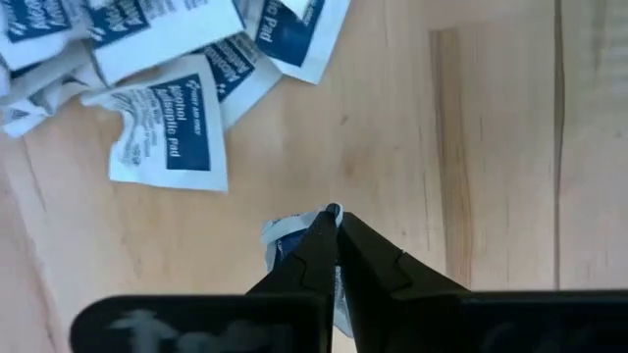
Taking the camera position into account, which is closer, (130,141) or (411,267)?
(411,267)

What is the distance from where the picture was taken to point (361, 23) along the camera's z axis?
0.11 metres

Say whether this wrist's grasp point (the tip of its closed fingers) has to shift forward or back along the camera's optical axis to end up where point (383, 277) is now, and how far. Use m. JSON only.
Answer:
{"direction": "back", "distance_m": 0.041}

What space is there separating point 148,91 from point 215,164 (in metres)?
0.03

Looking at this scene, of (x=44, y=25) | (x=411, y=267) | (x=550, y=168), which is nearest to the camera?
(x=411, y=267)

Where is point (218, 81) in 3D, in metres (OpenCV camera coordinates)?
(-0.034, -0.034, 0.116)

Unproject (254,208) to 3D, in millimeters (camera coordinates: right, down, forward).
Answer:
(-23, 13, 131)

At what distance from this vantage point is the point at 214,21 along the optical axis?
3.62 inches

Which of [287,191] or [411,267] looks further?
[287,191]

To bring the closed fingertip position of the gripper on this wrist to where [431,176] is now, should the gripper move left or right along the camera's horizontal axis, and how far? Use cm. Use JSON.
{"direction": "right", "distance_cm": 3.6}

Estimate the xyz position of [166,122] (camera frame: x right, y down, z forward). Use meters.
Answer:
(-0.055, -0.021, 0.121)

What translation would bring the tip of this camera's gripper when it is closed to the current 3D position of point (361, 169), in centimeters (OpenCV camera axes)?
(0.9, -2.1, 1.6)

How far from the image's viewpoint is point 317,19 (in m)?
0.11

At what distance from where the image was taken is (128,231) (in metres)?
0.14

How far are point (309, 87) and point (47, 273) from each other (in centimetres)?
14.3

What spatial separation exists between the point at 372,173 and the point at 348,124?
0.02m

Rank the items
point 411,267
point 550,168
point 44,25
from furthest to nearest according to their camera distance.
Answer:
1. point 550,168
2. point 44,25
3. point 411,267

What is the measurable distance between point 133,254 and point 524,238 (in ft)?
0.54

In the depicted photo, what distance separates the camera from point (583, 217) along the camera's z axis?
0.412 feet

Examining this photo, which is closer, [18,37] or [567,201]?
[18,37]

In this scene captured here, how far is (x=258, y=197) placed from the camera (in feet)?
0.43

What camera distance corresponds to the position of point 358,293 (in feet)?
0.28

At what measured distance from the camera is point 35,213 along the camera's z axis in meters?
0.14

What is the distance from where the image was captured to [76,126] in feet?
0.42

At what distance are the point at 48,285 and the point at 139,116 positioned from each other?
0.10 m

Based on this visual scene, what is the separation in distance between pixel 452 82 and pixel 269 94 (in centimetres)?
6.7

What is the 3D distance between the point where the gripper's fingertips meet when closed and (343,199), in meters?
0.02
